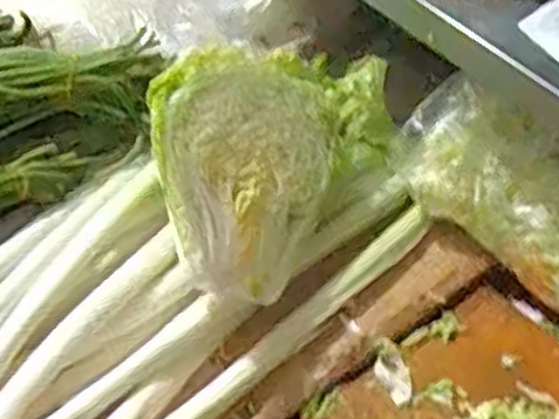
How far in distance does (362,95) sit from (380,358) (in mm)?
274

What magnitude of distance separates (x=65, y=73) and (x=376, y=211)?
1.095 ft

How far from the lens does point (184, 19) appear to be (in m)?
1.008

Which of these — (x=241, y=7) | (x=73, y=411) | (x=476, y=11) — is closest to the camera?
(x=73, y=411)

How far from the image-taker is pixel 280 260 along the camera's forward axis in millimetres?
719

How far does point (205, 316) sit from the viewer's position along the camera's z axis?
739 millimetres

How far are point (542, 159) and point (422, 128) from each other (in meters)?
0.120

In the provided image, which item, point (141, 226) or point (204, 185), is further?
point (141, 226)

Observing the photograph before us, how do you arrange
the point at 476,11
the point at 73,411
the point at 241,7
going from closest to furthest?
the point at 73,411
the point at 476,11
the point at 241,7

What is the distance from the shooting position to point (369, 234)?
815mm

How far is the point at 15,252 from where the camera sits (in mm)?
746

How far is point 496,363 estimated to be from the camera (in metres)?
0.726

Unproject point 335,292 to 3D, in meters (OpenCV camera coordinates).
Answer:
(0.052, 0.075, 0.753)

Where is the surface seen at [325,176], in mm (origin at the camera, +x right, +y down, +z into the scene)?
(42, -31, 752)

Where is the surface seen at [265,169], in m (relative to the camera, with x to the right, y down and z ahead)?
(-0.012, -0.035, 0.719)

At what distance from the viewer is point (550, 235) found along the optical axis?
76.0 centimetres

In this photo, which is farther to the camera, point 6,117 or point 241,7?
point 241,7

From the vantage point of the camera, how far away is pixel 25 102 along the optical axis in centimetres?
79.8

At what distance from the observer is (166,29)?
1012mm

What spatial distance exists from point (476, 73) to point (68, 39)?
0.511 meters

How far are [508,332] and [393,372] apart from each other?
11.9cm

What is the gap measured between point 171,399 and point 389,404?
18.2cm
